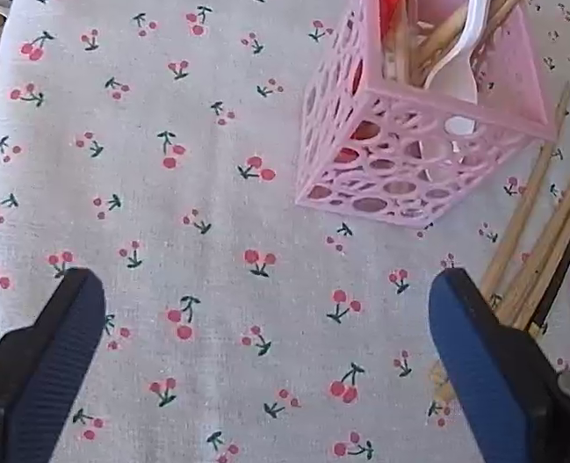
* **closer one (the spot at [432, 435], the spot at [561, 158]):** The spot at [432, 435]
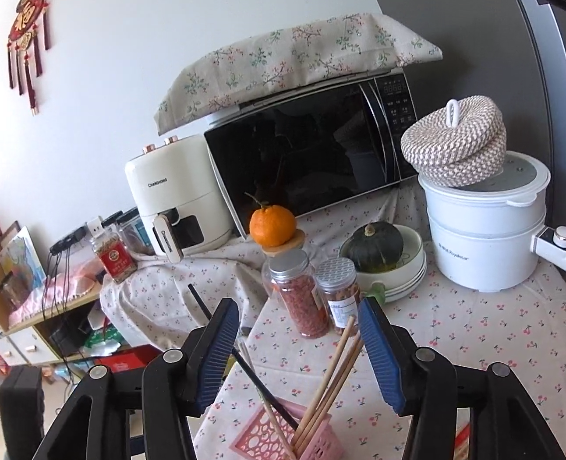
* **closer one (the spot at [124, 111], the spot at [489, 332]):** The spot at [489, 332]
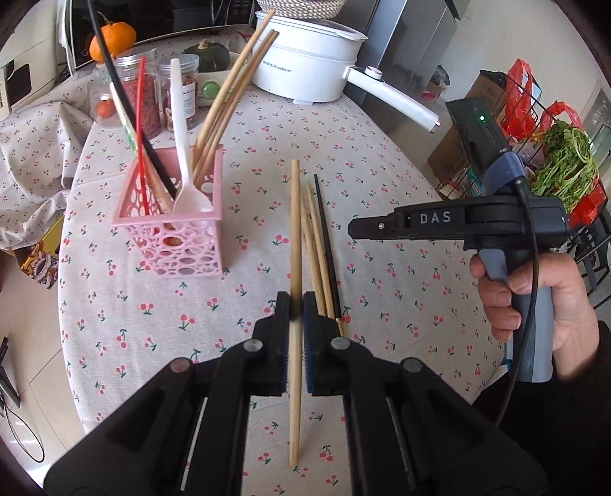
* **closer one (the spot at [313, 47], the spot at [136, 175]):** The spot at [136, 175]
